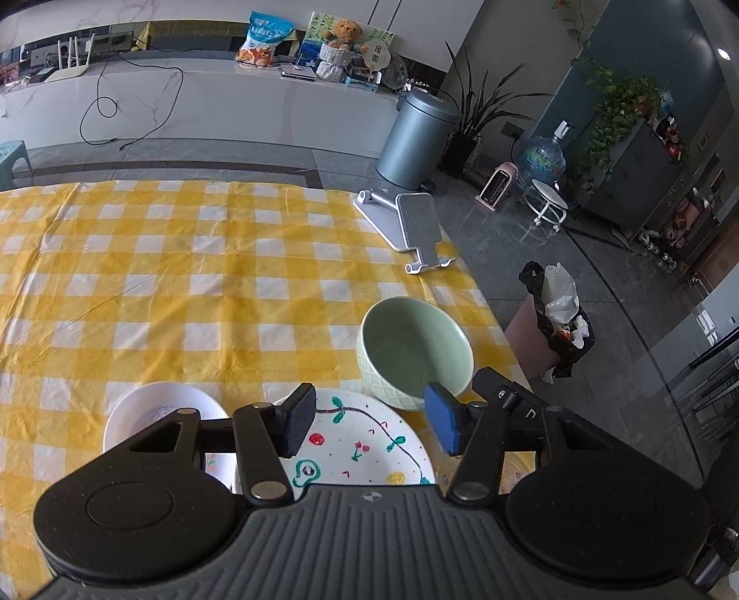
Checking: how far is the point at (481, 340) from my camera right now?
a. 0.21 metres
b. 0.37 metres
b
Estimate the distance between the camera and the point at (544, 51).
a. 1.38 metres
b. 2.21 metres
a
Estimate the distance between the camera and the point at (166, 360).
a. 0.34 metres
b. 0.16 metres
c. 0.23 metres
c
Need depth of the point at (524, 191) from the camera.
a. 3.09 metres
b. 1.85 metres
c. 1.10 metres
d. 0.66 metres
b
